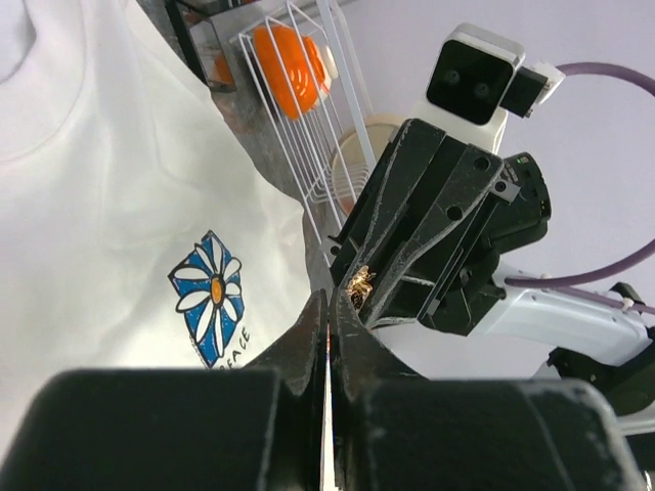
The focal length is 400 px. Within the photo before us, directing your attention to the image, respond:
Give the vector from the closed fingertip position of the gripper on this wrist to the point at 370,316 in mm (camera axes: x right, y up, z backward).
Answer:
(19, -14, -38)

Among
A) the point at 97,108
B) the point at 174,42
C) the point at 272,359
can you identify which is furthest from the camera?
the point at 174,42

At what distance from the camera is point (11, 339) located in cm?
13.8

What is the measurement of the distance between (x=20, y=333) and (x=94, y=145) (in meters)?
0.10

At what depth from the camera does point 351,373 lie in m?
0.07

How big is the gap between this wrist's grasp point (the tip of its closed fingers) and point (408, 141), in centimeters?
10.8

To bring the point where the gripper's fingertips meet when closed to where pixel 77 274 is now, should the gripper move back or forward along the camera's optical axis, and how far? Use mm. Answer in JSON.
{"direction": "forward", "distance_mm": 20}

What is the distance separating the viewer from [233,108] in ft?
1.31

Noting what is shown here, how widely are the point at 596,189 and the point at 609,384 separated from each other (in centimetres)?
49.2

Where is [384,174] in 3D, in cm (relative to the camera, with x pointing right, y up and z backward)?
(2.6, 3.8, -20.7)

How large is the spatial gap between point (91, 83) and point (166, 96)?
56 mm

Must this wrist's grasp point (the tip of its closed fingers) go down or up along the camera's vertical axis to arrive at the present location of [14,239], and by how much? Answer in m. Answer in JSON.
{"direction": "up", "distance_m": 0.021}

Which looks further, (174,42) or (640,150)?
(640,150)

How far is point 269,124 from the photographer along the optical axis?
499mm

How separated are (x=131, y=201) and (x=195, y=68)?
0.17 metres

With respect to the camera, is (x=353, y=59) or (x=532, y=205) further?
(x=353, y=59)

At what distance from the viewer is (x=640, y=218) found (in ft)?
2.52

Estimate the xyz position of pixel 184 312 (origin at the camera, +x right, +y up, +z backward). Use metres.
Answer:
(-0.086, -0.038, -0.231)

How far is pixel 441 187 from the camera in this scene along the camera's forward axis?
0.21 metres

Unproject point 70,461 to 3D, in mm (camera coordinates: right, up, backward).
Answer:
(-19, -16, -29)

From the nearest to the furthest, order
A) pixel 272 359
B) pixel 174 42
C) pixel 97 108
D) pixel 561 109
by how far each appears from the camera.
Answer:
pixel 272 359 < pixel 97 108 < pixel 174 42 < pixel 561 109

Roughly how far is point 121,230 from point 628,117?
0.86 m

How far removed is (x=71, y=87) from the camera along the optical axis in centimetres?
19.0

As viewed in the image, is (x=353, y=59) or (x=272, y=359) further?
(x=353, y=59)

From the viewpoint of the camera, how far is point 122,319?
0.19 meters

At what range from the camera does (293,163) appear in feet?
1.80

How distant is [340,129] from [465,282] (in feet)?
1.61
